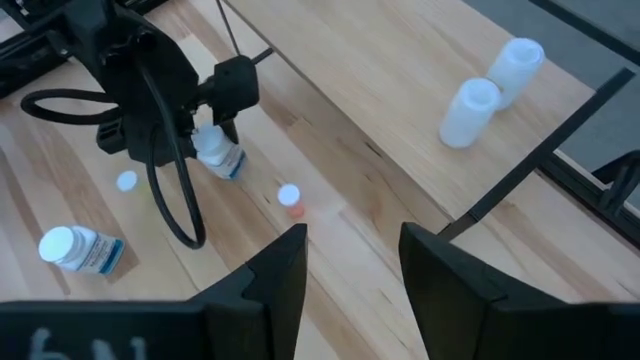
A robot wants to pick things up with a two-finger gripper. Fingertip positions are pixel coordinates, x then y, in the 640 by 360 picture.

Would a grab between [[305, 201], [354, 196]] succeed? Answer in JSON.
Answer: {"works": false, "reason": "finger_hits_object"}

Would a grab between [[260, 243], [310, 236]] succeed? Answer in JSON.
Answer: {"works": false, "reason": "misses"}

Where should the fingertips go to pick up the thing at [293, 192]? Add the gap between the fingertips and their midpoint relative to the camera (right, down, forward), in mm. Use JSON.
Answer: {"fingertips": [[276, 211], [309, 194]], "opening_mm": 47, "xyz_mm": [-38, 27, 412]}

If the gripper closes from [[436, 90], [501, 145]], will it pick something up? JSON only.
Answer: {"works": true}

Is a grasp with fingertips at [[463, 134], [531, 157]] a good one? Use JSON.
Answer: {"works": false, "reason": "finger_hits_object"}

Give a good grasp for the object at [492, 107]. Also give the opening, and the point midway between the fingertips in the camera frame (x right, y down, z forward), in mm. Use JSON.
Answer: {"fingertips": [[438, 102], [497, 131]], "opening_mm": 54, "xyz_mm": [123, -55, 276]}

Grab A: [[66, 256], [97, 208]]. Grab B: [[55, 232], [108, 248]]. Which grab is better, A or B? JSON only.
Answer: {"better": "B", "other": "finger_hits_object"}

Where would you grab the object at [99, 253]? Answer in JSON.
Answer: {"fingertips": [[55, 268], [101, 224]]}

